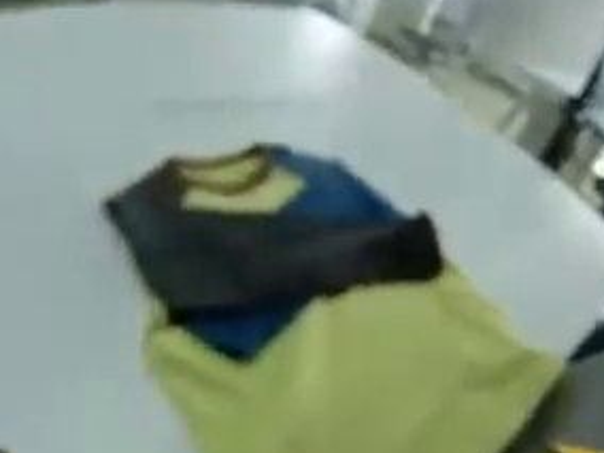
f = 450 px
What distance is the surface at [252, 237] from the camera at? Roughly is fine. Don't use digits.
Four hundred forty-one millimetres
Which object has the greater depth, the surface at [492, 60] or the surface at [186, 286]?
The surface at [492, 60]
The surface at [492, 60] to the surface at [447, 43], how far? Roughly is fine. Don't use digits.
One thousand two hundred seventy-three millimetres
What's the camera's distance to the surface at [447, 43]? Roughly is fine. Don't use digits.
Three thousand five hundred ninety-three millimetres
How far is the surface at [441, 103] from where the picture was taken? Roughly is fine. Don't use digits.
Nine hundred eighty-two millimetres
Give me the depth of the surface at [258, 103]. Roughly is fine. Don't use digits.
Six hundred ninety-seven millimetres
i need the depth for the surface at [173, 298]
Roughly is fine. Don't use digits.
Three hundred forty-nine millimetres
